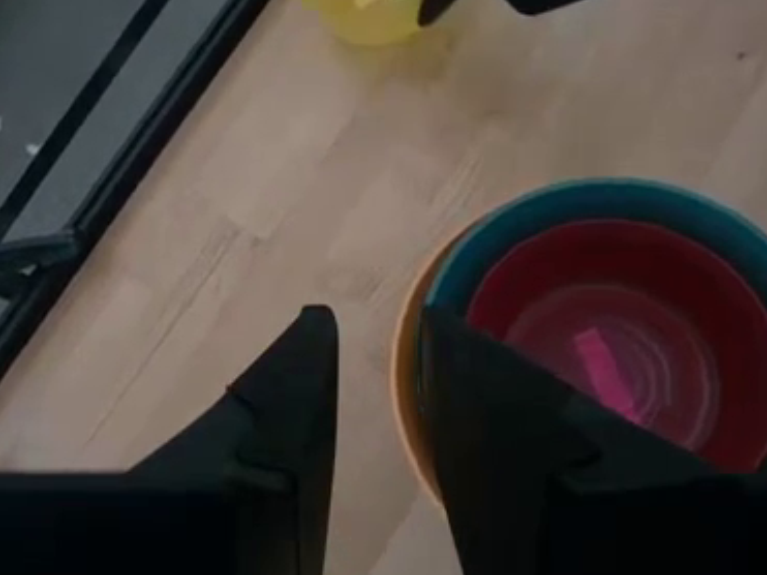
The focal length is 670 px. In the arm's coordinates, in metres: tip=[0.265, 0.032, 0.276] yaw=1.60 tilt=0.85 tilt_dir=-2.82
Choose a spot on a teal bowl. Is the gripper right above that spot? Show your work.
Teal bowl: pixel (637, 199)
Spot straight below the gripper: (514, 481)
Offset right in the image ≈ 0.072 m
Offset up in the image ≈ 0.103 m
Image right, in the arm's axes = (cos(yaw), sin(yaw)) = (cos(1.60), sin(1.60)) = (-0.029, 1.000)
Image up, in the arm's axes = (-sin(yaw), cos(yaw)) = (-1.000, -0.029)
Move = offset right · image right + offset up · image up = 0.072 · (-0.029, 1.000) + 0.103 · (-1.000, -0.029) = (-0.105, 0.069) m
Goal = tip + move = (0.265, 0.032) + (-0.105, 0.069) = (0.160, 0.101) m
Length of the move = √((-0.105)² + 0.069²) = 0.126 m
Lined up (within 0.02 m)? 0.126 ≥ 0.02, so no
